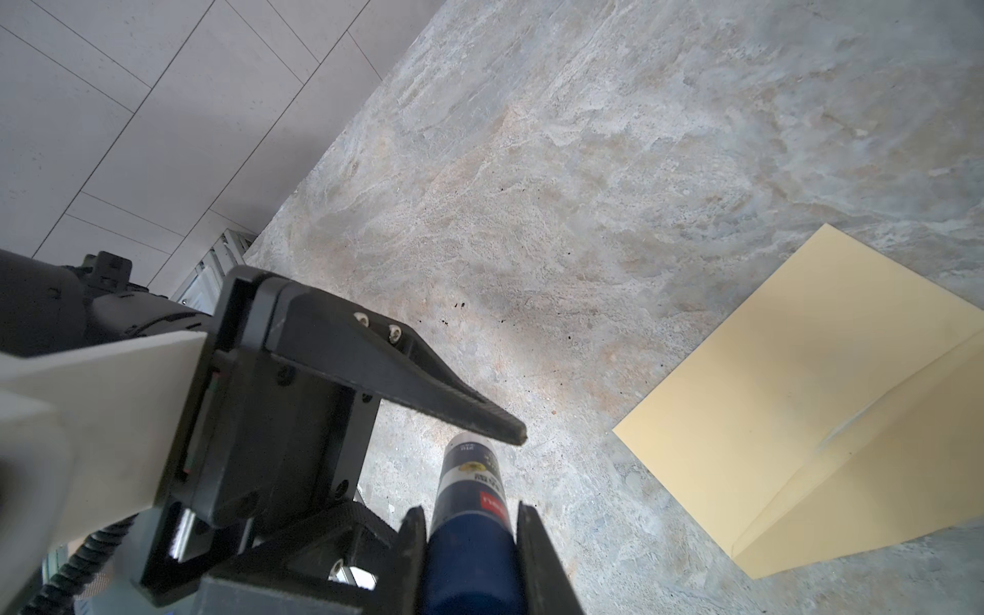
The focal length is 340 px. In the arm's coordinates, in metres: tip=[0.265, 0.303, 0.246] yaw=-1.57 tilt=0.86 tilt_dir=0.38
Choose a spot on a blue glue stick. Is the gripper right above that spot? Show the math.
Blue glue stick: pixel (472, 479)
Going straight down, the gripper lands at: (470, 529)
Gap right in the image: about -0.002 m
Gap up in the image: about 0.011 m
Image right, in the arm's axes = (cos(yaw), sin(yaw)) = (cos(-1.57), sin(-1.57)) = (0.001, -1.000)
Image up, in the arm's axes = (-sin(yaw), cos(yaw)) = (1.000, 0.001)
Move = gap right * image right + gap up * image up = -0.002 * (0.001, -1.000) + 0.011 * (1.000, 0.001) = (0.011, 0.002) m
Target = tip + move = (0.265, 0.303) + (0.011, 0.002) = (0.276, 0.305) m
Distance to move = sqrt(0.011^2 + 0.002^2) = 0.011 m
Lined up (within 0.02 m)? 0.011 < 0.02, so yes
